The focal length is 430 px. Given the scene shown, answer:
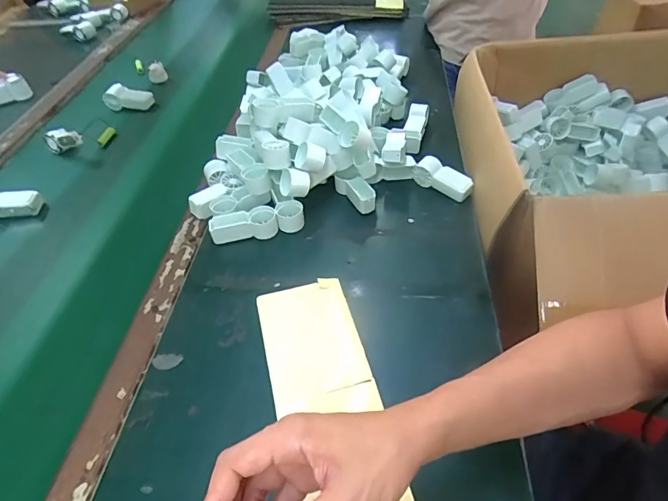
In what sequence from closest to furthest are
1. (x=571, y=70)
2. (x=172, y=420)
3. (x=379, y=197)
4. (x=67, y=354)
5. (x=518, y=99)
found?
1. (x=172, y=420)
2. (x=67, y=354)
3. (x=379, y=197)
4. (x=571, y=70)
5. (x=518, y=99)

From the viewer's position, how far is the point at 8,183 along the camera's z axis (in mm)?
791

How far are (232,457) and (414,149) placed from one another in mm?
589

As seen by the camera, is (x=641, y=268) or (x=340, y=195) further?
(x=340, y=195)

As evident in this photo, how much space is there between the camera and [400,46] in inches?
43.80

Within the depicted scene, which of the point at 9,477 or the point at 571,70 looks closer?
the point at 9,477

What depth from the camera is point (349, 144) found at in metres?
0.652

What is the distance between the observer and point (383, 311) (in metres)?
0.527

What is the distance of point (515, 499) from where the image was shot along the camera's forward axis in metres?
0.379

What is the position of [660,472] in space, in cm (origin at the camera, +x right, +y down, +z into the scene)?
(24.4, 16.6, 31.5)

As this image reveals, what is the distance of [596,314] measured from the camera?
0.389 metres

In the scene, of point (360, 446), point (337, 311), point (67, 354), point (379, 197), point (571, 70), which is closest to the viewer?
point (360, 446)

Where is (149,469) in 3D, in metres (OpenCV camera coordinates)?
(-0.175, 0.208, 0.417)

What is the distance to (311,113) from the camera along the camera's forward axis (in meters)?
0.668

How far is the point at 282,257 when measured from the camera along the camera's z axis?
59.6 centimetres

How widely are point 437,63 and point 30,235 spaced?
94.2 centimetres

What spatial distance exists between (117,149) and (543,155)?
81.6 centimetres

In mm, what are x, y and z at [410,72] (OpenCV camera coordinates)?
(182, -420, 1014)

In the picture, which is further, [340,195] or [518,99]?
[518,99]

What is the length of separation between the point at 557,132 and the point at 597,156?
3.44 inches

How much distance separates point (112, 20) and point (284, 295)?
125.0cm

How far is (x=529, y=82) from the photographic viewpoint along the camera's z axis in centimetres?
84.2

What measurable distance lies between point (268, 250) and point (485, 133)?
33.5 centimetres
